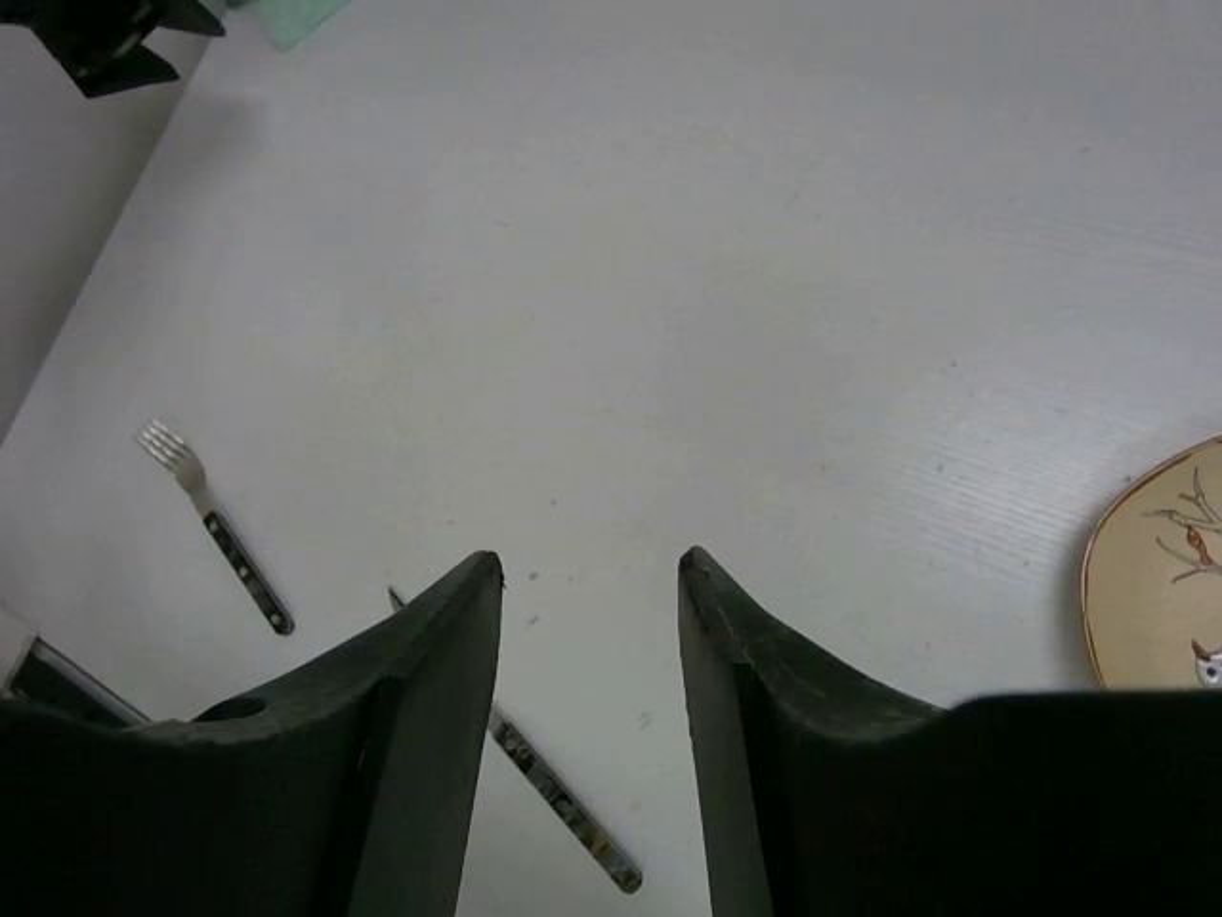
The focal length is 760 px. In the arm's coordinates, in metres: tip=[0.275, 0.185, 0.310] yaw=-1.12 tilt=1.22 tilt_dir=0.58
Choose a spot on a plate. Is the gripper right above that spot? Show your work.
Plate: pixel (1152, 568)
Where the gripper would land: (782, 656)
Offset right in the image ≈ 0.176 m
Offset up in the image ≈ 0.033 m
Image right, in the arm's axes = (cos(yaw), sin(yaw)) = (cos(-1.12), sin(-1.12)) = (0.436, -0.900)
Image up, in the arm's axes = (-sin(yaw), cos(yaw)) = (0.900, 0.436)
Move = offset right × image right + offset up × image up = 0.176 × (0.436, -0.900) + 0.033 × (0.900, 0.436) = (0.106, -0.144) m
Goal = tip + move = (0.275, 0.185) + (0.106, -0.144) = (0.381, 0.041) m
Distance to move = √(0.106² + (-0.144)²) = 0.179 m
Lined up (within 0.02 m)? 0.179 ≥ 0.02, so no
